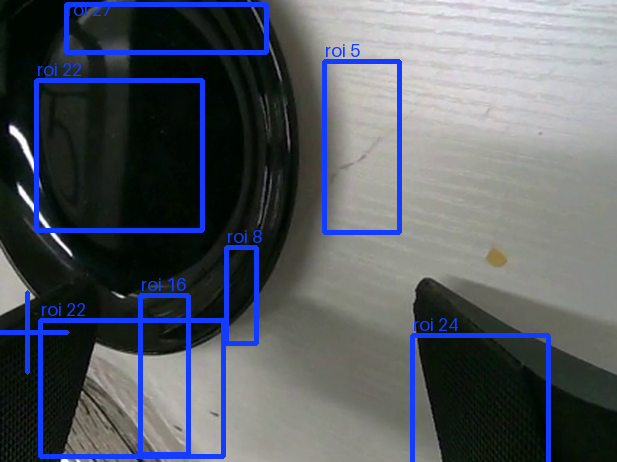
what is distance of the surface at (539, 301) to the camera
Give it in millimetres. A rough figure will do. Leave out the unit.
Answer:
152
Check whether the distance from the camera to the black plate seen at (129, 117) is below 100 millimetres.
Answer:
no
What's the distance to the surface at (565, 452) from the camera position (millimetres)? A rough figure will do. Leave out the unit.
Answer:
73
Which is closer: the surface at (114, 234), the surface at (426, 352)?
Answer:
surface at (426, 352)
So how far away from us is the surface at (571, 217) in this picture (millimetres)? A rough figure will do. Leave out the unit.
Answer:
144
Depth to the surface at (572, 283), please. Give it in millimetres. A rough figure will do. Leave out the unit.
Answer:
148
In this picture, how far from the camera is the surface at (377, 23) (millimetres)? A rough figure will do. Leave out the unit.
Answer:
156
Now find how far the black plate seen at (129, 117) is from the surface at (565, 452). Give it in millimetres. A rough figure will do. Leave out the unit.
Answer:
168
